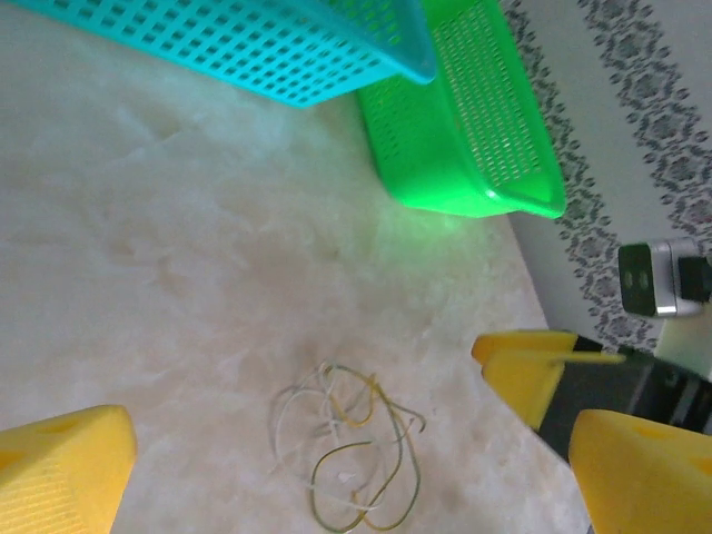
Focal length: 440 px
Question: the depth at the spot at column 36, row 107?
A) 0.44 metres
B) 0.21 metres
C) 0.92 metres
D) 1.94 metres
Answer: B) 0.21 metres

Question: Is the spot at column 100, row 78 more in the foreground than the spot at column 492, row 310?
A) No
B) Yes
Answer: B) Yes

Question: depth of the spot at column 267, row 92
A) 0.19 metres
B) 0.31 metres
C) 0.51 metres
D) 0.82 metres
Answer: B) 0.31 metres

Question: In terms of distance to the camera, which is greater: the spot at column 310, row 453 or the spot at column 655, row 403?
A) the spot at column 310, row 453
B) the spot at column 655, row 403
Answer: A) the spot at column 310, row 453

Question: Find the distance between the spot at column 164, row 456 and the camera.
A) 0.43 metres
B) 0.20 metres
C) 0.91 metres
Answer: B) 0.20 metres

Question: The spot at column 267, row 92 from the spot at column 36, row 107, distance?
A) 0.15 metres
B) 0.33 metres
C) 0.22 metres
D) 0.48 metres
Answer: A) 0.15 metres

